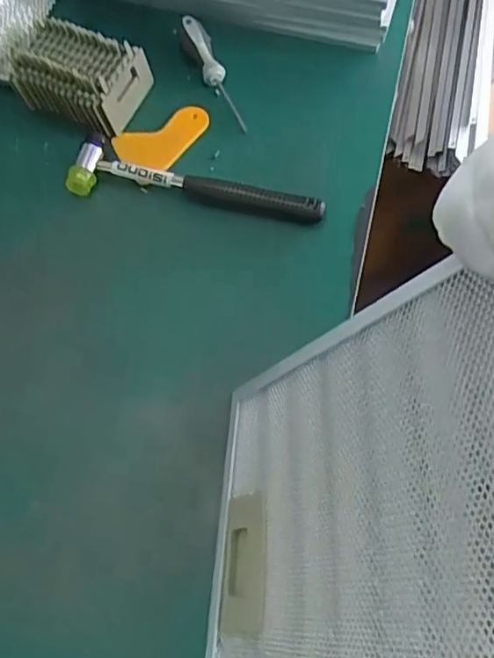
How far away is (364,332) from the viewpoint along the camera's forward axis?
13.03 inches

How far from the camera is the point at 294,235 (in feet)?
1.769

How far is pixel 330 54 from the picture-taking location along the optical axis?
654 millimetres

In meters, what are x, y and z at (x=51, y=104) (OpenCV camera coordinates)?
(-0.198, -0.226, 0.591)

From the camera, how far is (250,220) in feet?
1.801

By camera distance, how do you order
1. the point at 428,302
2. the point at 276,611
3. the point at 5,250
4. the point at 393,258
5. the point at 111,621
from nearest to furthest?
the point at 428,302 → the point at 276,611 → the point at 111,621 → the point at 5,250 → the point at 393,258

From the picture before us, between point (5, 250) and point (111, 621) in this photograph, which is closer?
point (111, 621)

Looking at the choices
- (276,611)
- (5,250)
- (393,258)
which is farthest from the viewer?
(393,258)

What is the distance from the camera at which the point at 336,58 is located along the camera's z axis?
2.142 ft

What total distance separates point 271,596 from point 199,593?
0.314 ft

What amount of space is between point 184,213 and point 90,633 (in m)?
0.369

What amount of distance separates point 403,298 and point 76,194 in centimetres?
36.9

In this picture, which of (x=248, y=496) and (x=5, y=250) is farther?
(x=5, y=250)

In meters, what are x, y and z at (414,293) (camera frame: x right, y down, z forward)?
(0.086, -0.018, 0.299)

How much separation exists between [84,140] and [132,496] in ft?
1.118

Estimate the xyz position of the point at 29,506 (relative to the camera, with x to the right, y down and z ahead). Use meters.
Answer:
(-0.168, 0.137, 0.440)

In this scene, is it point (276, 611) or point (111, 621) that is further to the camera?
point (111, 621)

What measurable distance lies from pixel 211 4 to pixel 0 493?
545 mm

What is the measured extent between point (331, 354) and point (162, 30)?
0.487 meters

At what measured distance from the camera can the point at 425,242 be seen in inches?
43.21

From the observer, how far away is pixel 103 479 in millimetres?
449

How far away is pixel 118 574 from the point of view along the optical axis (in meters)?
0.431

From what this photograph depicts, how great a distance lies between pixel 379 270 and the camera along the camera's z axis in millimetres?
1167
